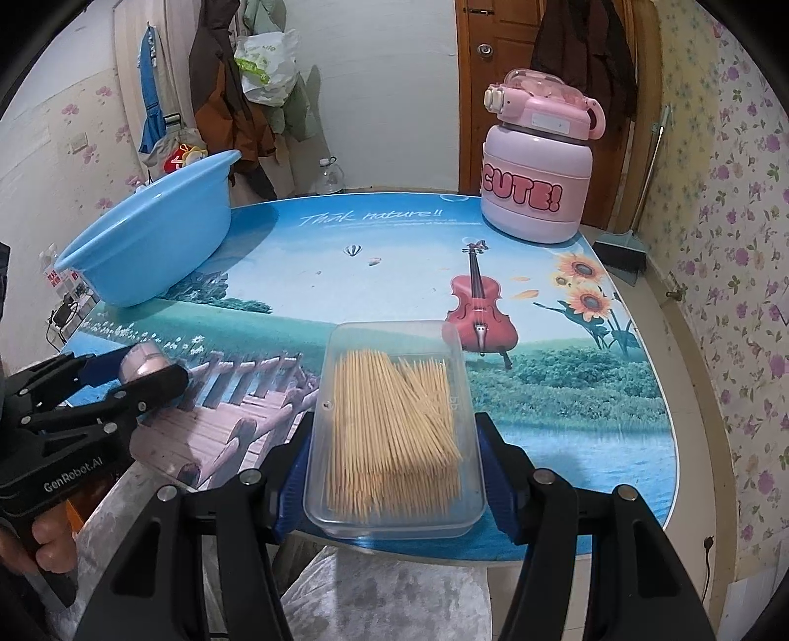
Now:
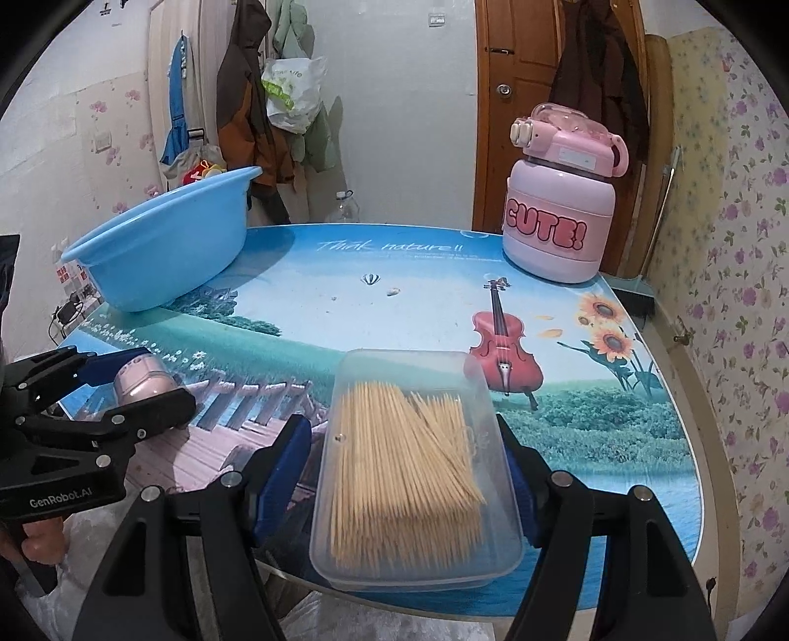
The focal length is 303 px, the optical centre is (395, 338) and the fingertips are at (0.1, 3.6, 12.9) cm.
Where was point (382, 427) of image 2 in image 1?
[371, 393]
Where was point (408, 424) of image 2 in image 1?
[394, 388]
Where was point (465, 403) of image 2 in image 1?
[448, 366]
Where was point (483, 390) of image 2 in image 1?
[456, 352]
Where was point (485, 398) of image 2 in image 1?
[458, 359]
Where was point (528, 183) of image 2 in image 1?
[503, 148]
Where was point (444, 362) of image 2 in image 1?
[428, 329]
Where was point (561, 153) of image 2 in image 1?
[534, 118]
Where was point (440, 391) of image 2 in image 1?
[425, 355]
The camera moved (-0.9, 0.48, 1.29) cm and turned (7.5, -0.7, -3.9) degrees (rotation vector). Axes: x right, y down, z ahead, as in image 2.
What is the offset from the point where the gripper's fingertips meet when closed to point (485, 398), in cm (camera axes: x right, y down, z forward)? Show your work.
Match in image 1: (458, 359)
Lens distortion: too large to triangulate
Depth ≈ 12.4 cm
Right of the camera ≈ 3.9 cm
Down from the camera ≈ 2.6 cm
From the fingertips = (right, down, depth) − fingertips = (3.9, 2.6, 12.4) − (0.1, 3.6, 12.9) = (3.8, -1.0, -0.5) cm
If I closed now, would that point be between the fingertips? maybe
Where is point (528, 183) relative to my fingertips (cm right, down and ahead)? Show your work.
Match in image 1: (503, 148)
Lens distortion: too large to triangulate
Depth ≈ 21.1 cm
Right of the camera ≈ 11.2 cm
Down from the camera ≈ -13.0 cm
From the fingertips = (right, down, depth) − fingertips = (11.2, -13.0, 21.1) − (0.1, 3.6, 12.9) = (11.1, -16.6, 8.2) cm
If I closed now, would that point be between the fingertips? no
